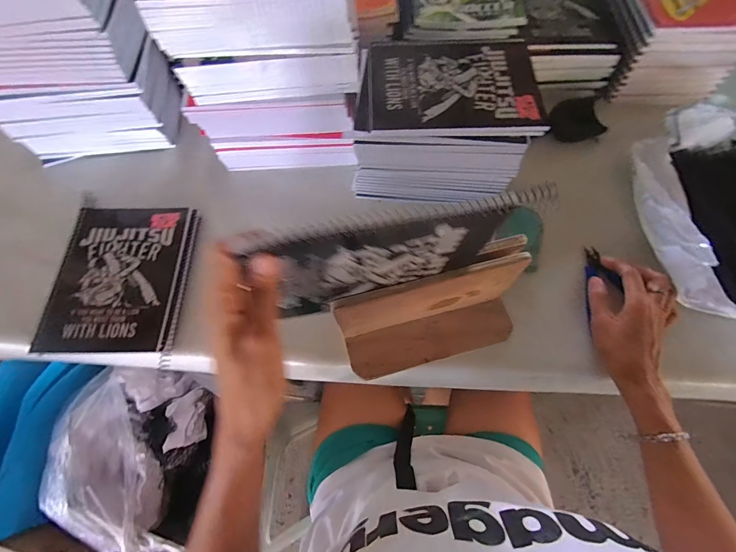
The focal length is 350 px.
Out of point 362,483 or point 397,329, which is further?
point 362,483

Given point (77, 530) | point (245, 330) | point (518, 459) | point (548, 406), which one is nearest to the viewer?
point (245, 330)

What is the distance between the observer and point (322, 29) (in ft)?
1.166

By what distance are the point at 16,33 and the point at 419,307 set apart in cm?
51.1

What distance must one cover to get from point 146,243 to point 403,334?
35.0 centimetres

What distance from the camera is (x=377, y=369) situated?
1.291 ft

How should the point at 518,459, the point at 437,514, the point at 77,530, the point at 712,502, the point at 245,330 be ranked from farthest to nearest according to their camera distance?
the point at 518,459, the point at 77,530, the point at 712,502, the point at 437,514, the point at 245,330

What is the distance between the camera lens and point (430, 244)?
0.901ft

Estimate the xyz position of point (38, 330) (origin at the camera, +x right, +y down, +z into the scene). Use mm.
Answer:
(-383, 63, 404)

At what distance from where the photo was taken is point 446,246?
11.25 inches

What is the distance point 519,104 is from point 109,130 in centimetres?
52.4

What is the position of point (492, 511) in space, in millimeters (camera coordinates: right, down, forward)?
(99, 187, 276)

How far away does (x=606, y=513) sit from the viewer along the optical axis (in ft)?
3.261

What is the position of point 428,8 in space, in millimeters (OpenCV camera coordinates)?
(82, -362, 471)

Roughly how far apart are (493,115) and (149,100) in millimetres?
434

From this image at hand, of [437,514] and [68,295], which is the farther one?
[68,295]

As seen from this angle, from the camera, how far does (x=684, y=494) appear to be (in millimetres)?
320

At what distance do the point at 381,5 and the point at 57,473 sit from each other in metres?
0.721

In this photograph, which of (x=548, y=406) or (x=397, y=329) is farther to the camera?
(x=548, y=406)

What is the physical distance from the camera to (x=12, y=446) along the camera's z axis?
1.403ft

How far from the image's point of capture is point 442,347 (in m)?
0.401

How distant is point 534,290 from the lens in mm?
438

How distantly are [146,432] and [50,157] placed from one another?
1.393ft
